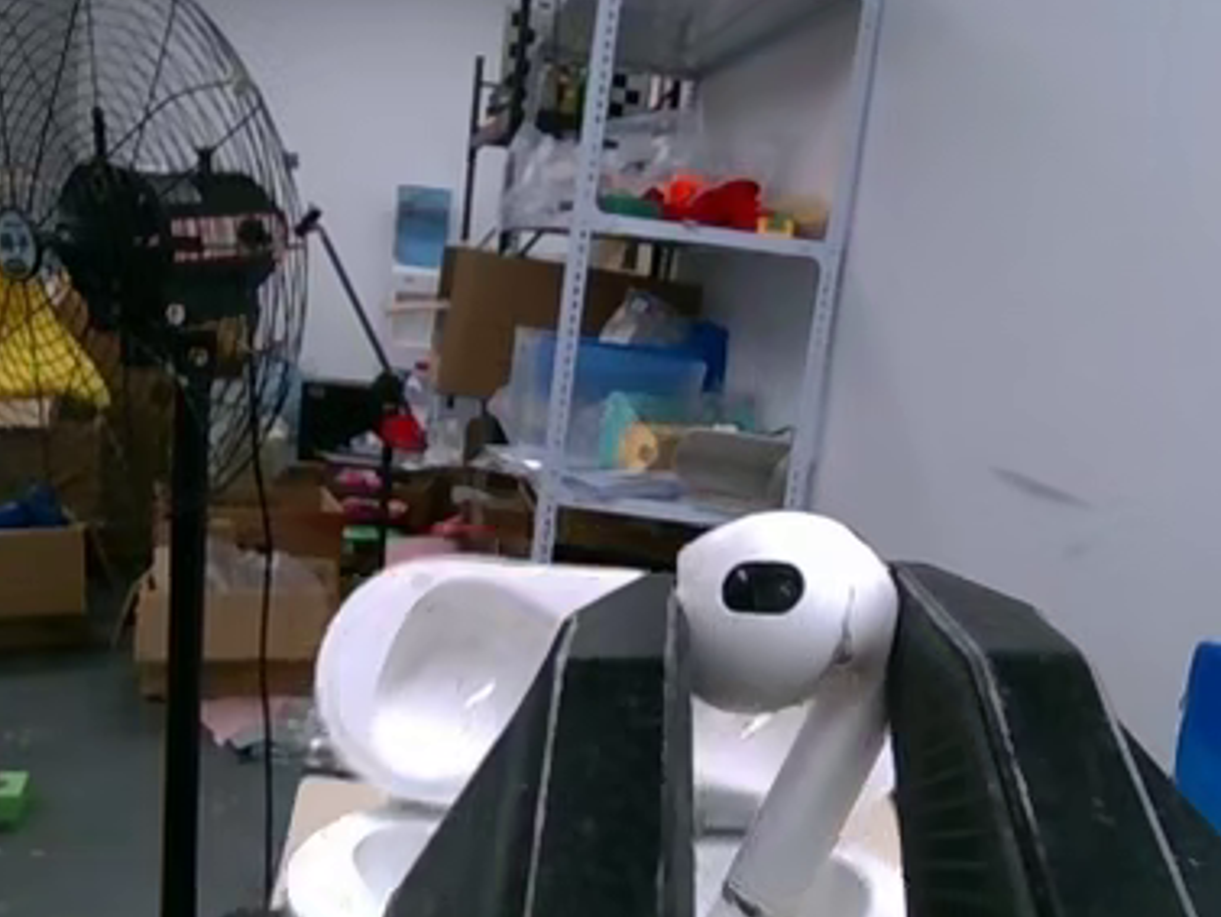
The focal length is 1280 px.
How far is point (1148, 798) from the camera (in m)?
0.07
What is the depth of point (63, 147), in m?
1.09
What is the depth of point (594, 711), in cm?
7.3
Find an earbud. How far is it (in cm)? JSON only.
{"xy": [782, 639], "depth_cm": 9.2}
